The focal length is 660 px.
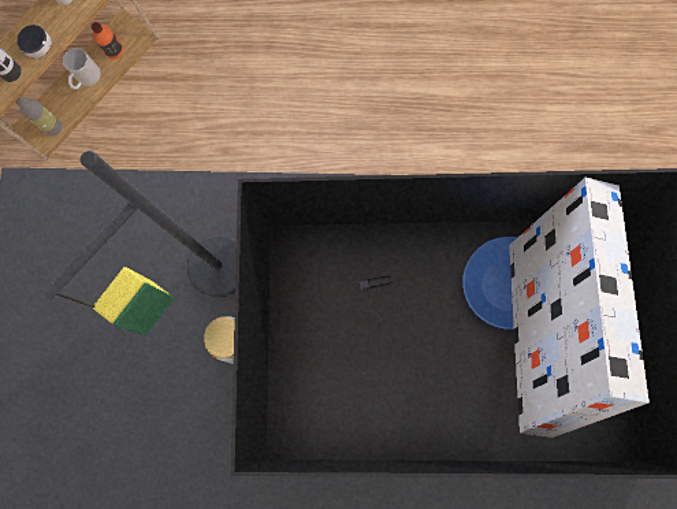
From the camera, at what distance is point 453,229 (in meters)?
1.107

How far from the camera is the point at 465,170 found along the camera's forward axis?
2.052 meters

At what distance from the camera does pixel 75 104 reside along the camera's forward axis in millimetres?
2192

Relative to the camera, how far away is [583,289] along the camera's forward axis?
836 millimetres

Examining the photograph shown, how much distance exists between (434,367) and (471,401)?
80 mm

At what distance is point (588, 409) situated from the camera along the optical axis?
789 mm

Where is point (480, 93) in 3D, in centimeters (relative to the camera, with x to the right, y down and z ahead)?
(44.4, -49.6, 210.5)

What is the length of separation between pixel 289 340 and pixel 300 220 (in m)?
0.198

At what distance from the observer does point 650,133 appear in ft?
6.663

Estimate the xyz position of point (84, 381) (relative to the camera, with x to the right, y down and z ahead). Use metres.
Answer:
(-0.428, 0.214, 1.101)

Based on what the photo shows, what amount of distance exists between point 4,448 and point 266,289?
0.515 metres

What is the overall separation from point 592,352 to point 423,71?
1516 mm

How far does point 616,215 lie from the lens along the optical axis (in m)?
0.873

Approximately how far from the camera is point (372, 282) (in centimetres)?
108.3

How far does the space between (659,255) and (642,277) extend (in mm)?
74

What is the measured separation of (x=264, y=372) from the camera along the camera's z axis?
1049 mm

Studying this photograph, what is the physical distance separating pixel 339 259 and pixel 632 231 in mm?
473

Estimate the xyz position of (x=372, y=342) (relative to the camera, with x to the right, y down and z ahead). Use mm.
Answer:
(56, 146, 1073)
